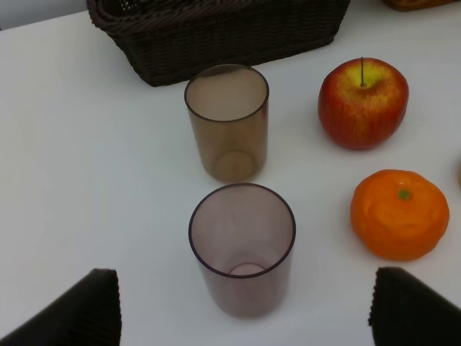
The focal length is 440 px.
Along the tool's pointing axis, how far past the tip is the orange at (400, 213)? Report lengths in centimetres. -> 20.9cm
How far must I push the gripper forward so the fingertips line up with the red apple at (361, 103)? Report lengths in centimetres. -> 29.5cm
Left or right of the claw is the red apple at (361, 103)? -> right
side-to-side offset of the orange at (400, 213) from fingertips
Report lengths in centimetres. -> 13.0cm to the right
